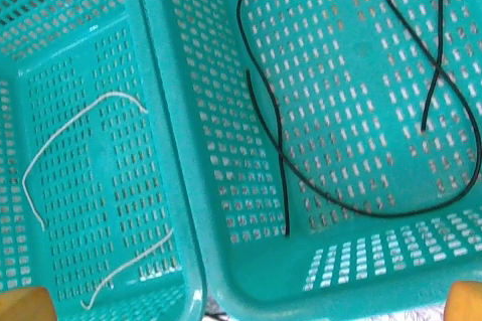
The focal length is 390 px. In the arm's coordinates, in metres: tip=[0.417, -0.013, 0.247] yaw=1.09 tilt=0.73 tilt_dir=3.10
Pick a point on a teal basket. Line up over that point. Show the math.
Teal basket: at (37, 32)
Going straight down, the gripper lands at: (341, 262)
Gap right in the picture: about -0.306 m
Gap up in the picture: about 0.235 m
Picture right, in the arm's axes = (cos(yaw), sin(yaw)) = (cos(1.09), sin(1.09)) = (0.462, 0.887)
Picture up, in the arm's axes = (-sin(yaw), cos(yaw)) = (-0.887, 0.462)
Move = gap right * picture right + gap up * picture up = -0.306 * (0.462, 0.887) + 0.235 * (-0.887, 0.462) = (-0.350, -0.163) m
New position = tip + move = (0.417, -0.013) + (-0.350, -0.163) = (0.067, -0.176) m
Length of the move = sqrt((-0.350)^2 + (-0.163)^2) = 0.386 m
Lined up to begin with (within 0.02 m)? 0.386 >= 0.02, so no
